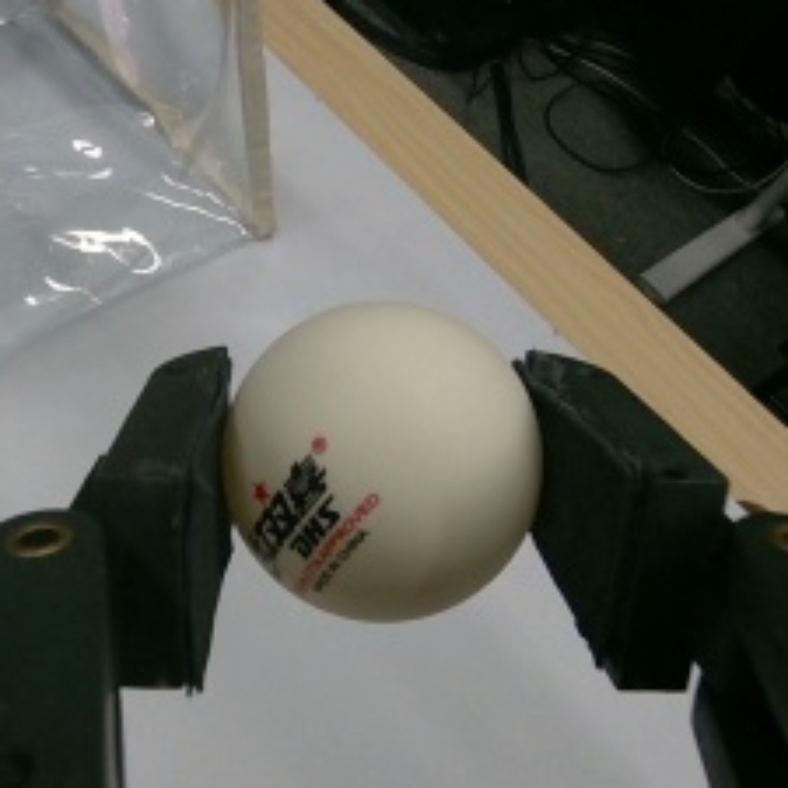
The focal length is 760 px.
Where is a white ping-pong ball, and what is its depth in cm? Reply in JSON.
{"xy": [379, 439], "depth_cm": 7.6}
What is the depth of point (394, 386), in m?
0.08
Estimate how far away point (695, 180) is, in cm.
160.7
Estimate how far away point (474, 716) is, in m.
0.28
